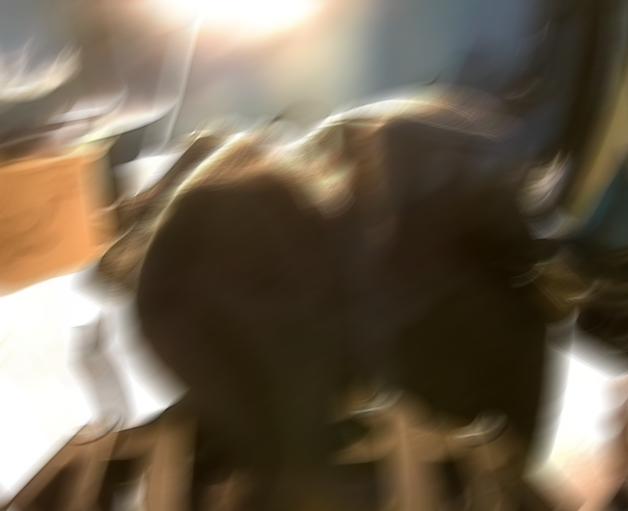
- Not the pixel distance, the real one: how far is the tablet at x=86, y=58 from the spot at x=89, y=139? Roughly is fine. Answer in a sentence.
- Measured in 3D, the distance from the tablet at x=86, y=58 to the spot at x=89, y=139 is 9 cm.
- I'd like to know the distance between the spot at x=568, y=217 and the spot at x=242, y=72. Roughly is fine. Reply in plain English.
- Straight-line distance, the spot at x=568, y=217 to the spot at x=242, y=72: 113 cm.
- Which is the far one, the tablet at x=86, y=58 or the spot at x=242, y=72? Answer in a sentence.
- Ranking the tablet at x=86, y=58 and the spot at x=242, y=72 by depth, the farther comes out as the spot at x=242, y=72.
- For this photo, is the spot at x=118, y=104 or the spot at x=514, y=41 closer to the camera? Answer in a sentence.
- Between the spot at x=118, y=104 and the spot at x=514, y=41, the one that comes first in depth is the spot at x=118, y=104.
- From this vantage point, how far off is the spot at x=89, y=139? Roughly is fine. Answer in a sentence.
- The spot at x=89, y=139 appears at a camera distance of 22 cm.
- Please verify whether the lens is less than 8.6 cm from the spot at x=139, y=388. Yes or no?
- no
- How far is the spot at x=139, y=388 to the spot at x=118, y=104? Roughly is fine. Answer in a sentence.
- The distance from the spot at x=139, y=388 to the spot at x=118, y=104 is 24 cm.
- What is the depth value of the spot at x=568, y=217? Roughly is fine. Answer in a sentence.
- The camera sees the spot at x=568, y=217 at a depth of 93 cm.
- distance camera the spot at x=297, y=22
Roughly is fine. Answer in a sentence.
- Relative to the camera, the spot at x=297, y=22 sits at a depth of 32 cm.
